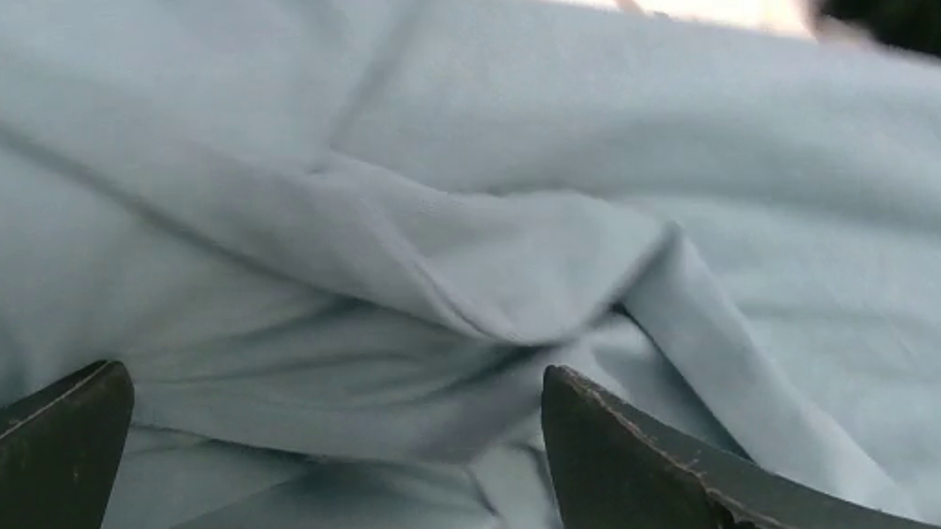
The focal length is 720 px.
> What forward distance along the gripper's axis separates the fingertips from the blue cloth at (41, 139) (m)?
about 0.027 m
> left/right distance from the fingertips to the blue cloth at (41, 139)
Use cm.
left by 5.4 cm
